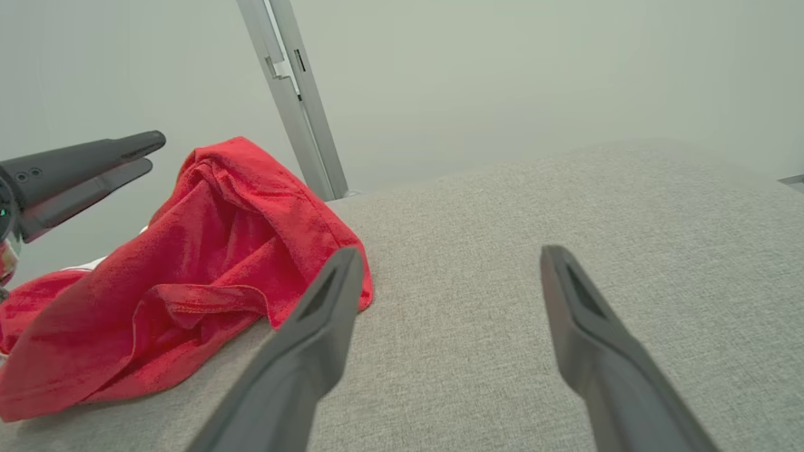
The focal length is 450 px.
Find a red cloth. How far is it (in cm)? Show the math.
Location: (110, 331)
Edge pixels: (2, 419), (304, 185)
Apparent size = √((304 − 2)² + (419 − 185)²) = 382 px
Actual size ≈ 23.7 cm
Depth = focal length × actual size / apparent size = 450 × 23.7 / 382 = 27.9 cm
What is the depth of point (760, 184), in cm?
39.0
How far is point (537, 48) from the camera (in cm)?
75.5
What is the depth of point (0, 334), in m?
0.309
